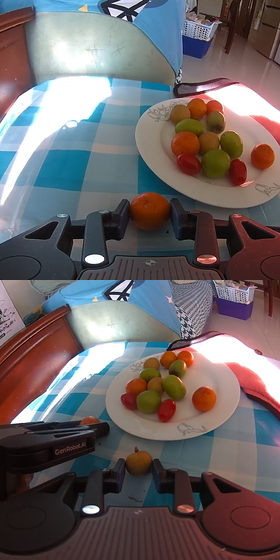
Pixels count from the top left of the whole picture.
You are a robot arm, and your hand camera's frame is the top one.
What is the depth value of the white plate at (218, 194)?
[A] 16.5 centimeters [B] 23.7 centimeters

[A] 16.5 centimeters

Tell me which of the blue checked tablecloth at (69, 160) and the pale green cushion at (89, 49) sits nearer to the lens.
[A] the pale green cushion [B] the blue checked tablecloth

[B] the blue checked tablecloth

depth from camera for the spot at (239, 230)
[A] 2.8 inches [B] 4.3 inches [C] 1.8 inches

[A] 2.8 inches

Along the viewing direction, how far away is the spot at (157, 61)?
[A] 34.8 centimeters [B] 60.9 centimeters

[A] 34.8 centimeters

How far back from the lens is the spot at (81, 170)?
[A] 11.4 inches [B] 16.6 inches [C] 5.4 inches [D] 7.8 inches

[D] 7.8 inches

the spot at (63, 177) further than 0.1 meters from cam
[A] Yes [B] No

[A] Yes

